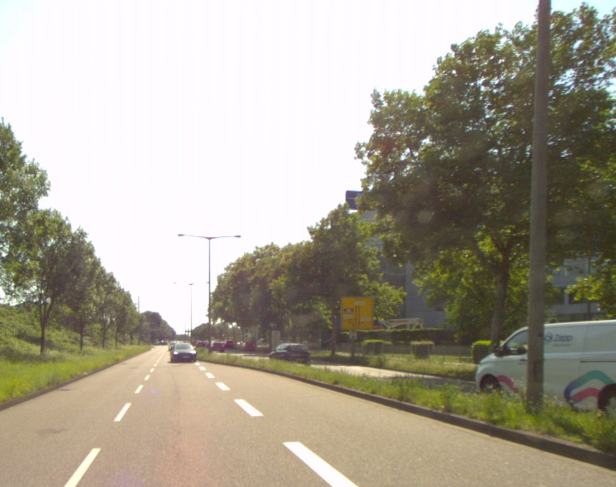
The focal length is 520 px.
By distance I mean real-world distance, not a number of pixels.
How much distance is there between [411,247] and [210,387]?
13.6 m

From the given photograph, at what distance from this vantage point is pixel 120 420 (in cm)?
1024

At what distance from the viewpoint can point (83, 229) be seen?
3162 cm

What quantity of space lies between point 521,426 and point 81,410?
9.51 m

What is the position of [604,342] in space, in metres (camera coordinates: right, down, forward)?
(5.08, 1.90, 10.84)

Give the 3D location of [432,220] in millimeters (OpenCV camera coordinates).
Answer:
(4637, -748, 23796)

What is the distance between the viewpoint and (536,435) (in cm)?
803

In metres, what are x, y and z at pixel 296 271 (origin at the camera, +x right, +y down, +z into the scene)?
(-1.44, 2.50, 48.16)

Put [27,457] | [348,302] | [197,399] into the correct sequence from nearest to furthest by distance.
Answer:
[27,457], [197,399], [348,302]

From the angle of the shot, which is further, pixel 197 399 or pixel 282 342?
pixel 282 342

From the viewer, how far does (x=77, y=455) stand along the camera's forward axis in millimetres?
6848

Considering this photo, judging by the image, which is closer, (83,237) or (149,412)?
(149,412)

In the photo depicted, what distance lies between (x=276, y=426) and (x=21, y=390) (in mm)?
8531

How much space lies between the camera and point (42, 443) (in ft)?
25.2

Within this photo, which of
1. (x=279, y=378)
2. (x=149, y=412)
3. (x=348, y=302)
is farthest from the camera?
(x=348, y=302)

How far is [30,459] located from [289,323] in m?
70.2

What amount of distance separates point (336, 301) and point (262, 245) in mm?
34687

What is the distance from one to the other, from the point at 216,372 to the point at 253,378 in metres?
4.47

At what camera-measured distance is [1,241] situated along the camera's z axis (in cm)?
1642

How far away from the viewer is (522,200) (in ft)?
71.5

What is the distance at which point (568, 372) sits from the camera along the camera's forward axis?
37.1ft

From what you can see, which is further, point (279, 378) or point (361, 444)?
point (279, 378)

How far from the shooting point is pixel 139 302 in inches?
2905
